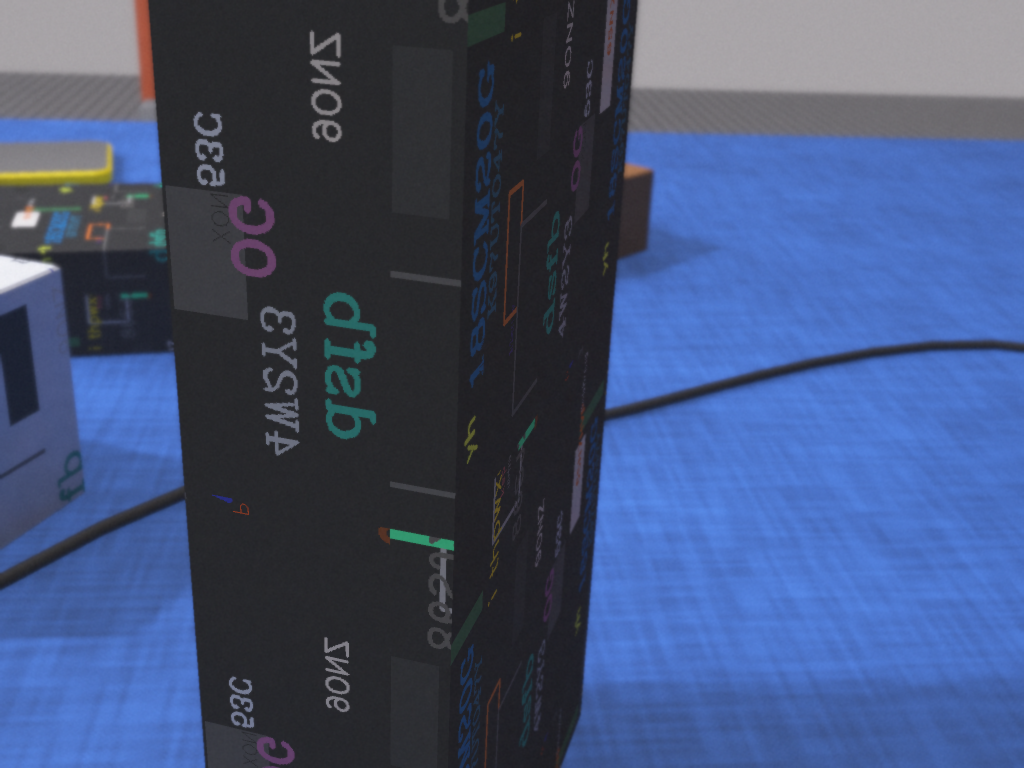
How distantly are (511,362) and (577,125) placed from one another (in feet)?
0.128

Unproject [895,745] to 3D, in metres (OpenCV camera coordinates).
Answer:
(0.082, 0.077, 0.261)

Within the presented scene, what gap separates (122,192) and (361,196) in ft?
1.252

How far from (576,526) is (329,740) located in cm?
7.4

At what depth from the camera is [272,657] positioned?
160mm

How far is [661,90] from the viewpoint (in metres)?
4.820

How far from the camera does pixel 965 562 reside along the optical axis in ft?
1.085

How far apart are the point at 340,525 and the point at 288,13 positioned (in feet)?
0.196

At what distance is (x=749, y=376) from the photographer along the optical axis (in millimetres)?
433

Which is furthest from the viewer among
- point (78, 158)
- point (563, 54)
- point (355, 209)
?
point (78, 158)

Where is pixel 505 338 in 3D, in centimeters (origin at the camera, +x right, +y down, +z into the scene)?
(-0.1, -0.6, 15.3)

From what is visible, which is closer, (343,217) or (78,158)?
(343,217)

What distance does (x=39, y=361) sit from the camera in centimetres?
31.6

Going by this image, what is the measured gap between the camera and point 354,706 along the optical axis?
0.159 meters

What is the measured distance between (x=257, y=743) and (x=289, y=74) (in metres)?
0.091

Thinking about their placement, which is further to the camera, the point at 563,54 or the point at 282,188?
the point at 563,54

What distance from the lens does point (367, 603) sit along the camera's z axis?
0.152m

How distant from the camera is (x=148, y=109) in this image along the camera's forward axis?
5.299ft

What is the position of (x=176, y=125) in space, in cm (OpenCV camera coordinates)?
(-3.7, -2.8, 13.4)

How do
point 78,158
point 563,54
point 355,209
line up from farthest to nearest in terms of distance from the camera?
point 78,158 > point 563,54 > point 355,209

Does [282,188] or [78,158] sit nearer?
[282,188]

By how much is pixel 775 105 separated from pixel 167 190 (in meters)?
4.728

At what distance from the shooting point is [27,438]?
1.039 ft
